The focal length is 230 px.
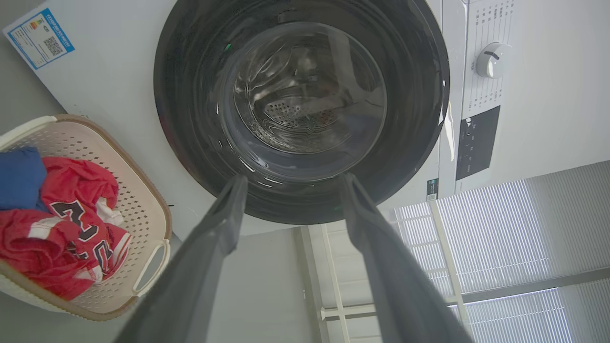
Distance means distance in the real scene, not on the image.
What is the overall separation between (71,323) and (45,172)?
285mm

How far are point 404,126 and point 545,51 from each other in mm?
299

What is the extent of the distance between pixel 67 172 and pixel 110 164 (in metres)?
0.065

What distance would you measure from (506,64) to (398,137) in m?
0.223

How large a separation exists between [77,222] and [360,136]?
52.5 cm

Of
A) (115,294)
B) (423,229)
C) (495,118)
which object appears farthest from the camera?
(423,229)

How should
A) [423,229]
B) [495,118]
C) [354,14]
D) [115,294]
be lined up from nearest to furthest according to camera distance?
[354,14], [115,294], [495,118], [423,229]

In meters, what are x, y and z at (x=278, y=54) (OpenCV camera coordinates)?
(-0.044, -0.201, 0.416)

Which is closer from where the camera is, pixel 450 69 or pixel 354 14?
pixel 354 14

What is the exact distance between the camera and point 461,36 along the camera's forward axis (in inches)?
14.54

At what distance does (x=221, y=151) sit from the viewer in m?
0.461

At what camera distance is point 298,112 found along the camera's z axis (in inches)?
19.33

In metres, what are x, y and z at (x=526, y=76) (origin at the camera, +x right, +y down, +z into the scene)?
(0.430, -0.172, 0.423)

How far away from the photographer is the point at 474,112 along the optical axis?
0.448 metres

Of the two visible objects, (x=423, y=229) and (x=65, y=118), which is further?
(x=423, y=229)

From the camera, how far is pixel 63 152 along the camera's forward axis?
407 millimetres

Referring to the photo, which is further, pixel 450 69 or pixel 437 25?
pixel 450 69

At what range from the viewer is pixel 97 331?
0.445 metres

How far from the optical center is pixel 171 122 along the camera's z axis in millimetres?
419

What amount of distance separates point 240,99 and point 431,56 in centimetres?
34.1

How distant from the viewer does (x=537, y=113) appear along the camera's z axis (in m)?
0.470

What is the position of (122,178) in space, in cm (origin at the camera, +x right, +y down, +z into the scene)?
(-36.1, 2.6, 46.1)

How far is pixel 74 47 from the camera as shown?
38.1 centimetres
